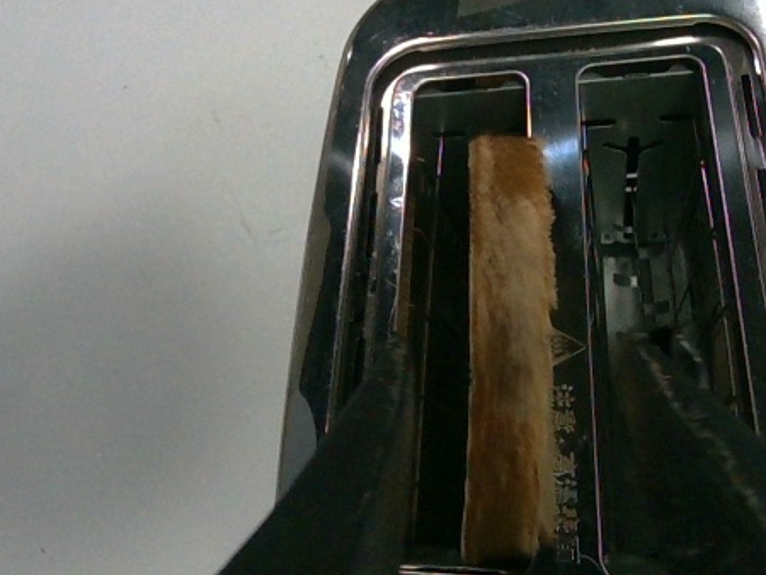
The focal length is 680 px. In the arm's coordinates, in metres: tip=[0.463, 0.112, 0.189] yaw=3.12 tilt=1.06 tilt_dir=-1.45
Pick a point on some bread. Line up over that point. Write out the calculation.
Bread: at (506, 342)
Going straight down, the gripper lands at: (533, 430)
Offset right in the image: about -0.003 m
Offset up in the image: about 0.017 m
Image right, in the arm's axes = (cos(yaw), sin(yaw)) = (cos(3.12), sin(3.12)) = (-1.000, 0.022)
Image up, in the arm's axes = (-sin(yaw), cos(yaw)) = (-0.022, -1.000)
Move = offset right * image right + offset up * image up = -0.003 * (-1.000, 0.022) + 0.017 * (-0.022, -1.000) = (0.003, -0.017) m
Goal = tip + move = (0.463, 0.112) + (0.003, -0.017) = (0.466, 0.095) m
Length of the move = sqrt(0.003^2 + (-0.017)^2) = 0.017 m
Lined up before moving (within 0.02 m)? 0.017 < 0.02, so yes
